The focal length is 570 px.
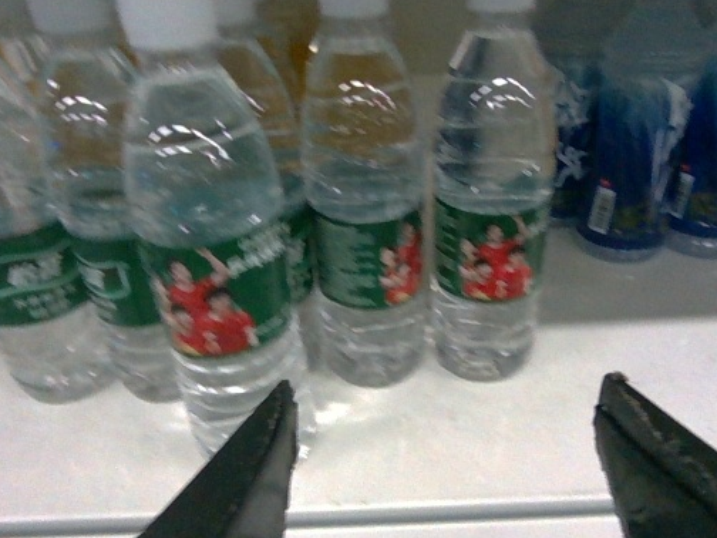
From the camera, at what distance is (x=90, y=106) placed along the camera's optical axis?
0.865 feet

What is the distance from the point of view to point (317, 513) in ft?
0.909

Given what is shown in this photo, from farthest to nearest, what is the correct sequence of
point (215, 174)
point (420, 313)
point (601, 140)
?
1. point (601, 140)
2. point (420, 313)
3. point (215, 174)

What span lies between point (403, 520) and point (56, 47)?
0.270 metres

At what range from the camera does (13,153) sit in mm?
280

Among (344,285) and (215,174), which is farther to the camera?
(344,285)

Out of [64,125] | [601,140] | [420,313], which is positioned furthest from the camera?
[601,140]

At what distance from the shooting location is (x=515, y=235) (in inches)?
11.22

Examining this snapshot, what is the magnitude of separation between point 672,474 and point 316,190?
9.09 inches

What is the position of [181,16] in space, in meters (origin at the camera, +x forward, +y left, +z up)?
(0.190, 0.058, 0.083)

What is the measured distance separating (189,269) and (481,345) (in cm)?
18.0

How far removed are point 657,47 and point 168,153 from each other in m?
0.329

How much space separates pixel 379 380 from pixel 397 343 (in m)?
0.029

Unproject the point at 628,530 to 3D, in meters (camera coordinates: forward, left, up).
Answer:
(0.087, -0.042, -0.041)

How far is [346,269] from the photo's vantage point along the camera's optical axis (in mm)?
298

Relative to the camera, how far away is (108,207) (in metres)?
0.273

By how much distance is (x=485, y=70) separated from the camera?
0.852 feet

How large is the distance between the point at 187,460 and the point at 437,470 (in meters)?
0.133

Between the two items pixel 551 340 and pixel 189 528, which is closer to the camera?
pixel 189 528

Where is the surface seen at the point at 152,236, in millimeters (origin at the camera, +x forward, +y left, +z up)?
(216, 77, 12)

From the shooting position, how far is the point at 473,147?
0.889 ft

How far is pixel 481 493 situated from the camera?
0.912ft

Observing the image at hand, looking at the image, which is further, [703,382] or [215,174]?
[703,382]
